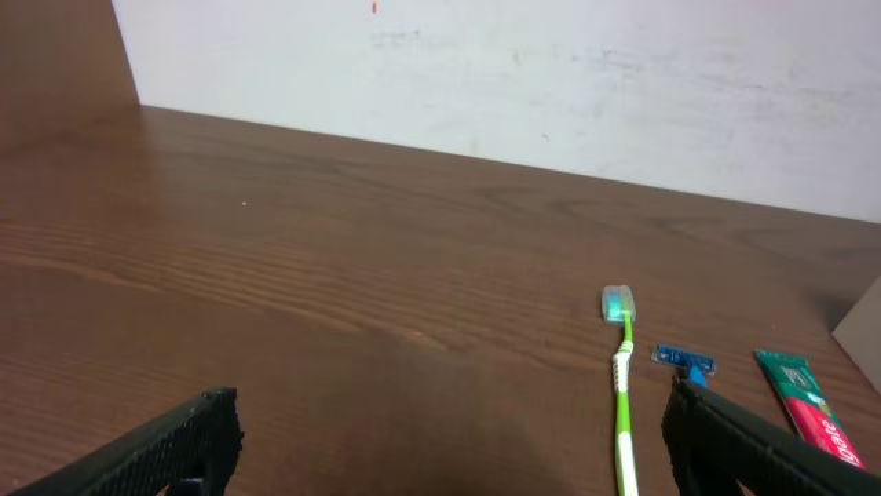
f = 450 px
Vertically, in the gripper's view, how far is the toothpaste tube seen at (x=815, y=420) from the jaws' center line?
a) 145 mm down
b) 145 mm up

a

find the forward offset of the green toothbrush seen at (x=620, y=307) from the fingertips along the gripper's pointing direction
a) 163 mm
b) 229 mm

b

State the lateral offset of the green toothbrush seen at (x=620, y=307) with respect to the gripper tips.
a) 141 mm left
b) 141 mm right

b

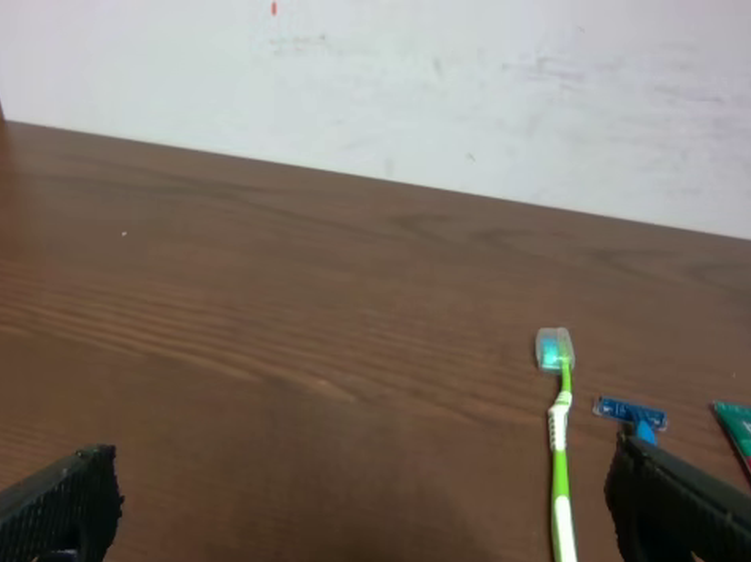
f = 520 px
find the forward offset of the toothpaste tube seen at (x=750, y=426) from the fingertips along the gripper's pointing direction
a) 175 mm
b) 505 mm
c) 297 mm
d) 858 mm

a

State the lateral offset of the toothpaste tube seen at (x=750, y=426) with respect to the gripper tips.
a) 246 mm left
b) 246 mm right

b

